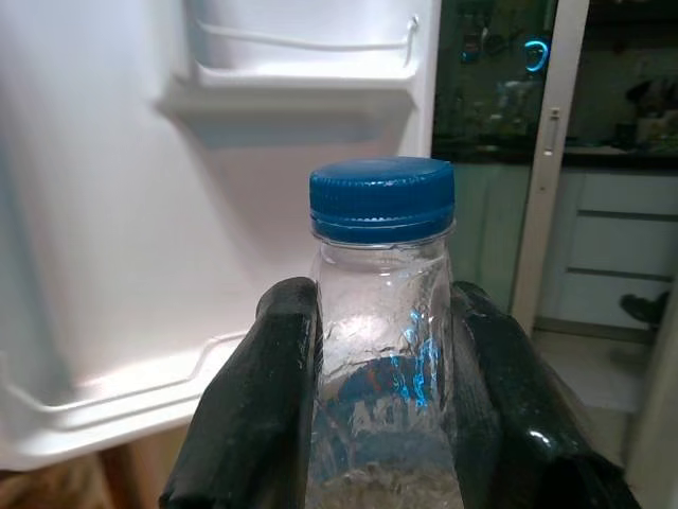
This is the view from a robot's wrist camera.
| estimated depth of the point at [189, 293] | 34.5 centimeters |
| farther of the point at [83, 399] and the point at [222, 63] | the point at [83, 399] |
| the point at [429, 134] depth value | 31.9 centimeters |
